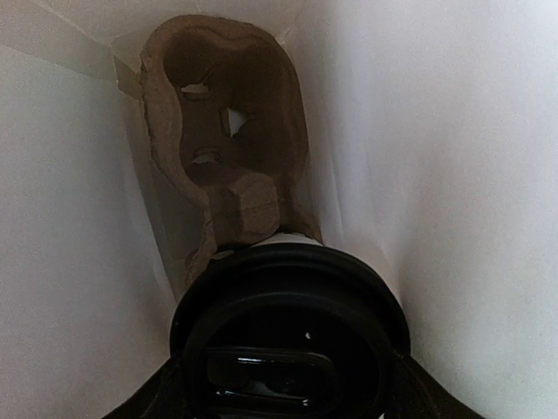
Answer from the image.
How far off is the surface at column 275, row 328 from the surface at column 279, row 373?
Answer: 15 millimetres
Quick sanity check: the surface at column 279, row 373 more than 40 millimetres out from the camera?
[a] No
[b] Yes
Answer: [b]
How far away from the viewer does the surface at column 146, row 385 sit?
[a] 65 millimetres
[b] 119 millimetres
[c] 218 millimetres
[d] 399 millimetres
Answer: [a]
Tell me if the surface at column 198, row 338 is nearer to the camera than 170 millimetres.
[a] No
[b] Yes
Answer: [b]
Find the depth of the surface at column 207, row 335.
[a] 126 millimetres
[b] 203 millimetres
[c] 79 millimetres
Answer: [c]
Can you tell how far the surface at column 275, row 324 is from the camera?
[a] 80 millimetres
[b] 9 millimetres
[c] 19 millimetres
[d] 39 millimetres
Answer: [a]
Report the depth value at the surface at column 275, row 328.
[a] 12 millimetres
[b] 80 millimetres
[c] 22 millimetres
[d] 42 millimetres
Answer: [b]
